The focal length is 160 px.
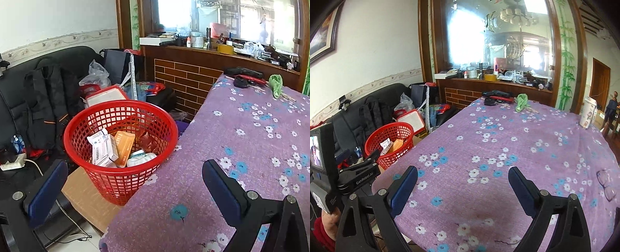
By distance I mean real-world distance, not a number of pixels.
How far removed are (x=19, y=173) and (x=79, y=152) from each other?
584 mm

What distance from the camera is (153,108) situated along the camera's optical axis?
34.7cm

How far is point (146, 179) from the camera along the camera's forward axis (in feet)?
0.78

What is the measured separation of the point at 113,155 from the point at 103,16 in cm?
159.0

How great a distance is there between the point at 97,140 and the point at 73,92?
0.52 meters

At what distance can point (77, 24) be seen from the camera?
1.10m

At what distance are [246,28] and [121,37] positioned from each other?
1066 millimetres

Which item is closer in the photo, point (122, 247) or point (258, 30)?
point (122, 247)

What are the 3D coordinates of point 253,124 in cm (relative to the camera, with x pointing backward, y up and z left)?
(-36.2, 0.0, -25.7)

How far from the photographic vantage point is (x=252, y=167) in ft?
0.81

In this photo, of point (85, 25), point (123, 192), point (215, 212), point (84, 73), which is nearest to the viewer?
point (215, 212)

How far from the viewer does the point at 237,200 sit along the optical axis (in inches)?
2.71

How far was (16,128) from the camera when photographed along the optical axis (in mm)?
677

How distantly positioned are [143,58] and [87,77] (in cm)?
51.4

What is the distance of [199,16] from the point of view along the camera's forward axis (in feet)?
3.25

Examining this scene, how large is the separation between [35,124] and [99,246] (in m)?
0.75

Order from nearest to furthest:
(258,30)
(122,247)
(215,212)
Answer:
1. (122,247)
2. (215,212)
3. (258,30)

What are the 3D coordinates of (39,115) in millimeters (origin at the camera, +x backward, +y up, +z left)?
(-665, 42, 589)

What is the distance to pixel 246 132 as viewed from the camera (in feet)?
1.10

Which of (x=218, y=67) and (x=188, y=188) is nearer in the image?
(x=188, y=188)

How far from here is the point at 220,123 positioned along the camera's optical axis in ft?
1.19

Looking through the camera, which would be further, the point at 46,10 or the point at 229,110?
the point at 46,10

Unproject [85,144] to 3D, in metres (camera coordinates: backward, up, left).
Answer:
(-0.329, -0.041, 0.153)
